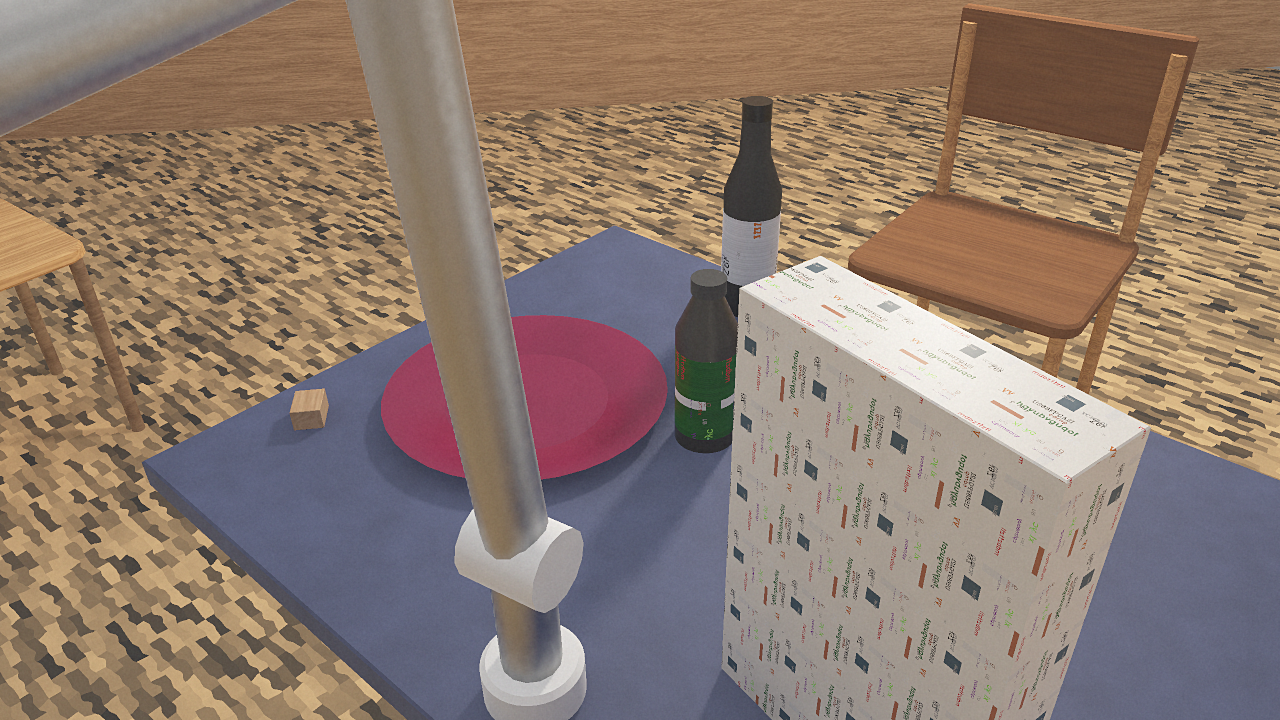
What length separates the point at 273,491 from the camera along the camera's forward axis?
83.6cm

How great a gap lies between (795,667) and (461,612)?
260mm

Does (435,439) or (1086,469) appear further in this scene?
(435,439)

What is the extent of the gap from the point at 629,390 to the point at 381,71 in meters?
0.577

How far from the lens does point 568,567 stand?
1.926 feet

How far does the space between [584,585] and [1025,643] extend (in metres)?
0.377

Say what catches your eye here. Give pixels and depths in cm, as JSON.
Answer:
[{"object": "box", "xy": [907, 510], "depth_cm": 45.9}]

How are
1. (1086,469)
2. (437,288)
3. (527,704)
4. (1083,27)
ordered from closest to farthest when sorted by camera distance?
(1086,469) < (437,288) < (527,704) < (1083,27)

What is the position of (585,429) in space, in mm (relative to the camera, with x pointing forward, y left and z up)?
(894, 50, -64)

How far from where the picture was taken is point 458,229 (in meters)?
0.427

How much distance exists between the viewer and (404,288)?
2.730 meters

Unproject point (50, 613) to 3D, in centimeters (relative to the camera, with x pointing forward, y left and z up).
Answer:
(175.9, 106.1, -45.6)

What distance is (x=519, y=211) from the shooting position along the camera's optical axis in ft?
10.295

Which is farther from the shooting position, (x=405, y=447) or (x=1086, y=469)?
(x=405, y=447)

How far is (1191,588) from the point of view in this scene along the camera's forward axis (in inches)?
28.70

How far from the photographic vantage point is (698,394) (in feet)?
2.739

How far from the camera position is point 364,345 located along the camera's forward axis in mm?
2488

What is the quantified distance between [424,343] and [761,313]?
1.976 feet
